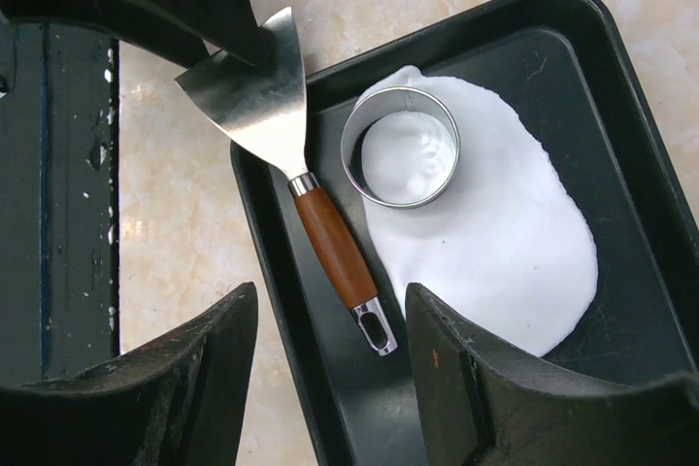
In this photo, the way the black tray located at column 538, row 50 must go, left or right, to reach the brown wooden handle is left.
The answer for where the brown wooden handle is vertically in the image relative to the black tray located at column 538, row 50 is down.
